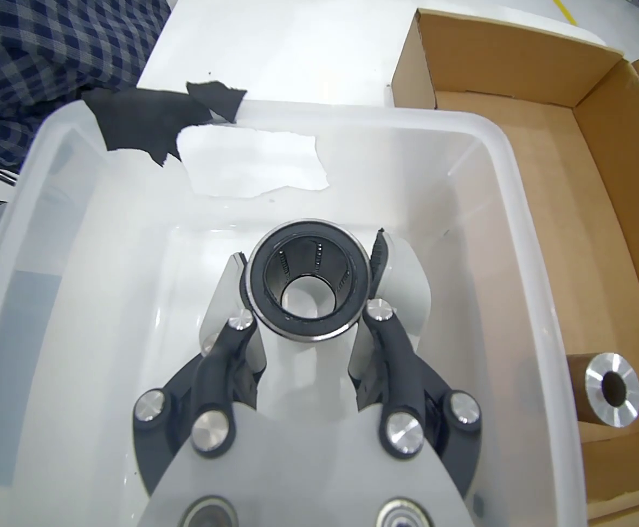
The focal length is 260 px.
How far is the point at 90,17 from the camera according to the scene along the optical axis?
0.214 m

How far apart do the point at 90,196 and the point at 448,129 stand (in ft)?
0.559

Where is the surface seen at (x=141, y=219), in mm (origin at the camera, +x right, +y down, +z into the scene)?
(-119, -29, 167)

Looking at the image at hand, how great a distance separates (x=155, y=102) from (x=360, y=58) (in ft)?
0.789

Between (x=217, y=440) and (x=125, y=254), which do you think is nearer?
(x=217, y=440)

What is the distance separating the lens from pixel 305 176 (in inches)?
5.45

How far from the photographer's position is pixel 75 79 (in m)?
0.238

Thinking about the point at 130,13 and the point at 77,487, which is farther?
the point at 130,13

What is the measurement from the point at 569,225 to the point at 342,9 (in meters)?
0.334

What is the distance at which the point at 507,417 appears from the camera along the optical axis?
92 millimetres

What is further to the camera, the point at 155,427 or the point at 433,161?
the point at 433,161

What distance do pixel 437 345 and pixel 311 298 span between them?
83mm

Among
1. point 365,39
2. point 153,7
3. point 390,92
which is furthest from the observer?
point 153,7

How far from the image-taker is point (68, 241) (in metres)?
0.111

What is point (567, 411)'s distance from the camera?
75 mm

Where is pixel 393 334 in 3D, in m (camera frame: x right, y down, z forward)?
(0.023, 0.023, 0.082)

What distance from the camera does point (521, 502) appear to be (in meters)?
0.082

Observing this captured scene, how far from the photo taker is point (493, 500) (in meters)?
0.094

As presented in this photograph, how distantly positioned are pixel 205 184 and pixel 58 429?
139mm

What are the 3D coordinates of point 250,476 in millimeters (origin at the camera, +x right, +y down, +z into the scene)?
(-14, 43, 52)

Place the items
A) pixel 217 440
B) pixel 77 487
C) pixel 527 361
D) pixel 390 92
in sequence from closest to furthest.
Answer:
pixel 217 440 < pixel 527 361 < pixel 77 487 < pixel 390 92

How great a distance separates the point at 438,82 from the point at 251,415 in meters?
0.297

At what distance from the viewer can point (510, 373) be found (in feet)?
0.304
